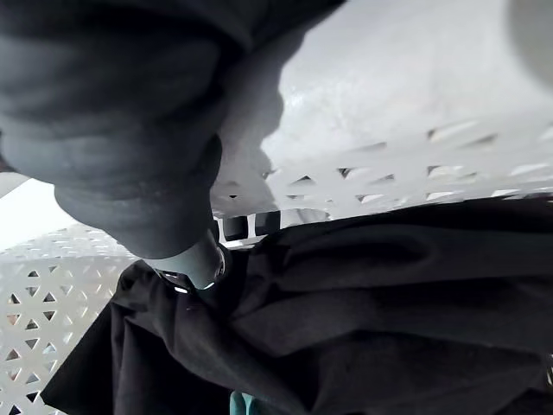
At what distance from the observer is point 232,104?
0.061 m

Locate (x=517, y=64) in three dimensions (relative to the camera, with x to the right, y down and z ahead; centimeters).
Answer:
(5.0, -3.1, 5.1)

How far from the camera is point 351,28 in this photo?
0.152ft

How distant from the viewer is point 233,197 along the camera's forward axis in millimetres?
98

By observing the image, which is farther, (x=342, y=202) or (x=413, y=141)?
(x=342, y=202)

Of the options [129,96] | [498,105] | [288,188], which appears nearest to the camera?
[129,96]

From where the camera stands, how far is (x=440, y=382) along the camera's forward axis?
0.347 ft

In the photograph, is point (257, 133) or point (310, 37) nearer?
point (310, 37)

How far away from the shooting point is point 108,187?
0.057 m

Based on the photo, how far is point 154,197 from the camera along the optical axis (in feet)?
0.202

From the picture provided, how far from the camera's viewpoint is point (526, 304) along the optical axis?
104 millimetres

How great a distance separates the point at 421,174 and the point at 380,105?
41mm

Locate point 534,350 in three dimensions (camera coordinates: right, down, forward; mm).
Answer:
(107, 54, 102)

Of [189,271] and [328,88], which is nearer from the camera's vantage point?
[328,88]

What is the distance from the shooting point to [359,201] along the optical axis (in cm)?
10.1

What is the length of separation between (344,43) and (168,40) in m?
0.031

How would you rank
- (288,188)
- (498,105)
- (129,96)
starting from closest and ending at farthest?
1. (129,96)
2. (498,105)
3. (288,188)

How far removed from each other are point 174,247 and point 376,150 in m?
0.068

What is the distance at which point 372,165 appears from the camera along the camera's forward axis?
8.5cm

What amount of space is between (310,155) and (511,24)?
49 millimetres

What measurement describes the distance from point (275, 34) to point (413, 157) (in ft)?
0.192

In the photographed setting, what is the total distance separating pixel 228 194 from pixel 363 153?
4.8cm

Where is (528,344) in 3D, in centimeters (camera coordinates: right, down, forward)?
(10.5, 5.1, 10.3)
